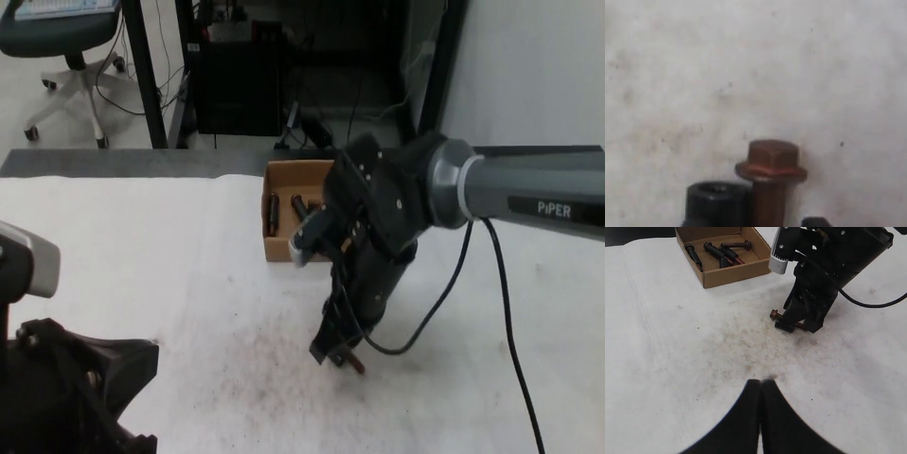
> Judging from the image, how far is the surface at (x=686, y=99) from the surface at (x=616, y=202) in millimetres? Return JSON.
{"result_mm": 38}
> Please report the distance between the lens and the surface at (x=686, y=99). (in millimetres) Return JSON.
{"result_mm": 145}
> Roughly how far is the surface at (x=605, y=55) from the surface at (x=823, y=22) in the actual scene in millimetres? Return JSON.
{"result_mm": 65}
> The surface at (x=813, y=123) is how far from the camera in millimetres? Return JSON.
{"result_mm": 145}
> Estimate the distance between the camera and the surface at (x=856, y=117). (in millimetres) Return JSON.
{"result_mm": 145}
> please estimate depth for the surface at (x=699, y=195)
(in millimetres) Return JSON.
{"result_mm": 133}
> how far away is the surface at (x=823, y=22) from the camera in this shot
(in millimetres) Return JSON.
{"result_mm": 144}
